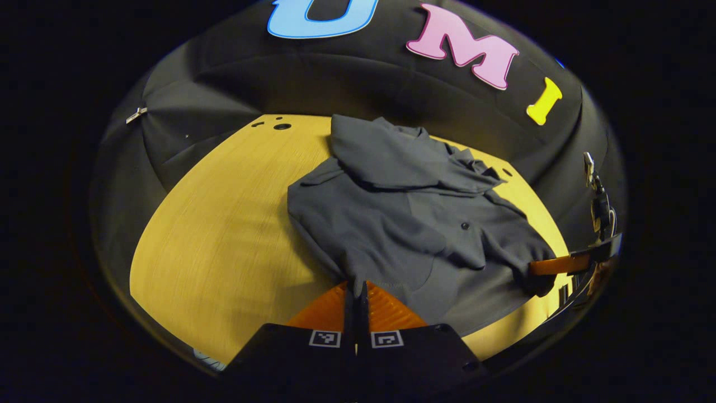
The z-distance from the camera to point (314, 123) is 18.5 in.
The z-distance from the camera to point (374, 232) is 8.3 in.
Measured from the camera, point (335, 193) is 10.2 in away.
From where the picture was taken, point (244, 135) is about 15.3 in away.
